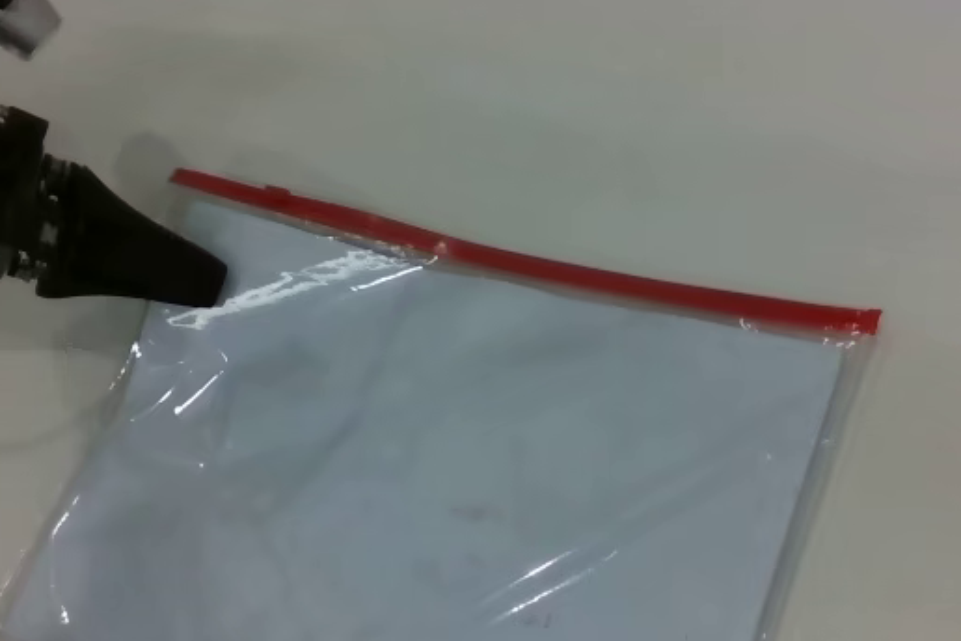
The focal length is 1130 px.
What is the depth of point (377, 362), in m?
0.486
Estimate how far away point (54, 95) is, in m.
0.615
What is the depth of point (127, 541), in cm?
48.9
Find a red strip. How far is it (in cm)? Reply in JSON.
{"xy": [757, 308], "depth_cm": 44.1}
